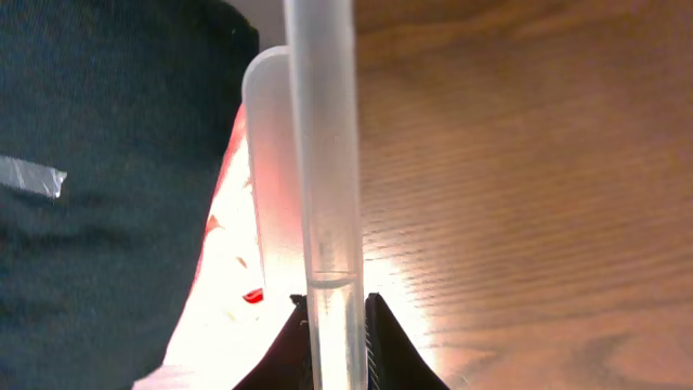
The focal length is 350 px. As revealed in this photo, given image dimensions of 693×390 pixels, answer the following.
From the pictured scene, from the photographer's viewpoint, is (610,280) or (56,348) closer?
(56,348)

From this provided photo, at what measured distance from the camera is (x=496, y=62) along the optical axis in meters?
0.179

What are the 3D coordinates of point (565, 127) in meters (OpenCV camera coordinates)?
(0.118, -0.035, 0.185)

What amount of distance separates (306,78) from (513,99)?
108 millimetres

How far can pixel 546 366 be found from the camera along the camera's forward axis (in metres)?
0.216

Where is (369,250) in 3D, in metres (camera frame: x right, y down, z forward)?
(0.015, 0.033, 0.203)

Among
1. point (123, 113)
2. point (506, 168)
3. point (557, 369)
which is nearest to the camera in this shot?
point (123, 113)

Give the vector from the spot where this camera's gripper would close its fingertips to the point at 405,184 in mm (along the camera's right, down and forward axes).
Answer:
(34, -40, 99)

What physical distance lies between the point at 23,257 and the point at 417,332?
0.207 metres

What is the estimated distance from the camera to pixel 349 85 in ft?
0.593

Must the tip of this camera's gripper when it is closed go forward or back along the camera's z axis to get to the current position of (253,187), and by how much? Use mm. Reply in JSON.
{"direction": "forward", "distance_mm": 95}

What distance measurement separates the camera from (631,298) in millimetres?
205

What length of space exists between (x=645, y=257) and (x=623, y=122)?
0.080 metres

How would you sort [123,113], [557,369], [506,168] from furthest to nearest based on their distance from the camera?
1. [557,369]
2. [506,168]
3. [123,113]

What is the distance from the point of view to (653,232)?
19.6cm

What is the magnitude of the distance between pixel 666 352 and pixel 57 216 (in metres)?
0.345

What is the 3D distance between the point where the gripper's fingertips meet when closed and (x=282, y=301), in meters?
0.118

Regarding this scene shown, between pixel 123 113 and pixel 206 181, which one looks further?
pixel 206 181

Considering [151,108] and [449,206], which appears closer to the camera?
[151,108]

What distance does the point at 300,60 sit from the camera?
17.4cm

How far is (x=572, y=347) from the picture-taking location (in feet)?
0.698

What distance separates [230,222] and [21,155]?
9.6cm

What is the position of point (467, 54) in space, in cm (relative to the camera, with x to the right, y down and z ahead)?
(6.3, -7.1, 17.8)

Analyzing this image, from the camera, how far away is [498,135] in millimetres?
187

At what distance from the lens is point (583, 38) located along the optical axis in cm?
17.5

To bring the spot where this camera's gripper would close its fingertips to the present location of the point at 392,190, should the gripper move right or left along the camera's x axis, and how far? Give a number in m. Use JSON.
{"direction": "right", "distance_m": 0.027}

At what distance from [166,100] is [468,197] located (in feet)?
0.542
